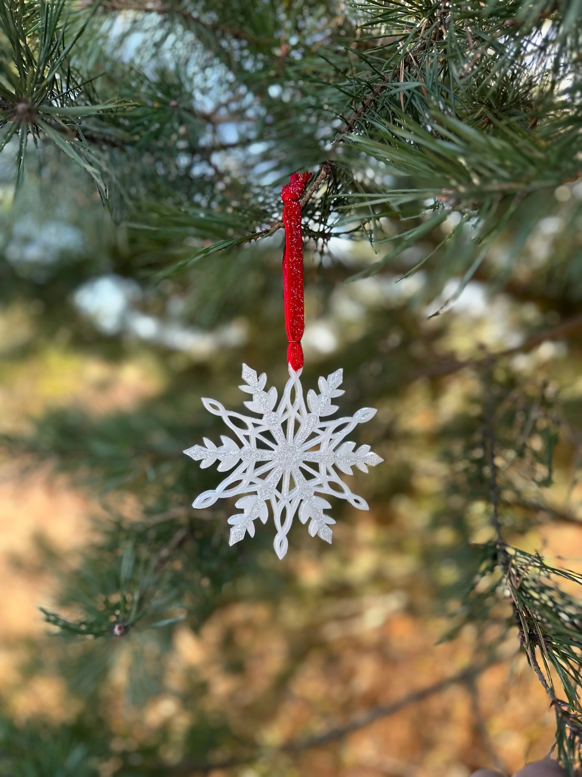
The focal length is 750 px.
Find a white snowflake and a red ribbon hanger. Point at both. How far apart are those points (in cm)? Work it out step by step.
White snowflake: pixel (285, 456), depth ~ 37.4 cm
Red ribbon hanger: pixel (293, 267), depth ~ 37.4 cm
Gap in the image plane ~ 9.4 cm
Depth gap = 37.4 - 37.4 = 0.0 cm
Straight-line distance = sqrt(gap in the image plane**2 + depth gap**2) = sqrt(9.4**2 + 0.0**2) = 9.4 cm
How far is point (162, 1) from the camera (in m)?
0.44
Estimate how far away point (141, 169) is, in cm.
43.6
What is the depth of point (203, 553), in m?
0.51
